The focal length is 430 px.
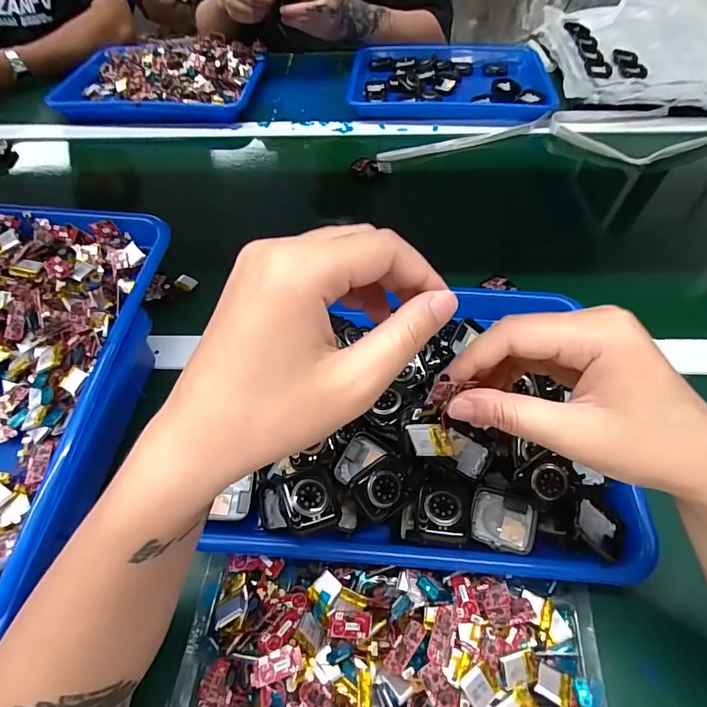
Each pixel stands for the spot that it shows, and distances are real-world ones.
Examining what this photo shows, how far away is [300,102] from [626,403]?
751 millimetres

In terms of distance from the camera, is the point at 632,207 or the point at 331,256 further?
the point at 632,207

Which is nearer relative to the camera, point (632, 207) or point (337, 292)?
point (337, 292)

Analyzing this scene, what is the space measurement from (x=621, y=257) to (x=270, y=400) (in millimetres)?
2074

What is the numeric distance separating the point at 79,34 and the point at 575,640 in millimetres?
1216

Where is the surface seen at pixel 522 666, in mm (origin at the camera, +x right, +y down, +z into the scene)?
(100, 185, 254)

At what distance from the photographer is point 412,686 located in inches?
9.62

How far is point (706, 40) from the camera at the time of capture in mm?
707

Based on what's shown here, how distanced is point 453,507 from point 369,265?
199 mm

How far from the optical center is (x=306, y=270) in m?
0.139

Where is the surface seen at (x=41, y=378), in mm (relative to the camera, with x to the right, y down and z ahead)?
(-239, 19, 327)

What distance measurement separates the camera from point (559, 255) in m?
2.160

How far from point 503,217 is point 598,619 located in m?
2.066

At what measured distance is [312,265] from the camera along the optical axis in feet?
0.458

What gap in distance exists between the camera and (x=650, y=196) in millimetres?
1592

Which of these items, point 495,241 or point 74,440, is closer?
point 74,440

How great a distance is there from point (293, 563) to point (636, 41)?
0.954 m

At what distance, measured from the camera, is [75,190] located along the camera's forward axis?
1.381 meters

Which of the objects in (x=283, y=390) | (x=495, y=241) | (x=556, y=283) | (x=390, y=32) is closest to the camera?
(x=283, y=390)

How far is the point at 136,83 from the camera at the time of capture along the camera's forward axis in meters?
0.750

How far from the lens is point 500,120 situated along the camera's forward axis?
2.197 ft

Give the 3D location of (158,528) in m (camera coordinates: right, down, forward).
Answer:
(-0.074, 0.066, 0.162)

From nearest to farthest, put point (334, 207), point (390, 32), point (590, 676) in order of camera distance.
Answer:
point (590, 676)
point (390, 32)
point (334, 207)
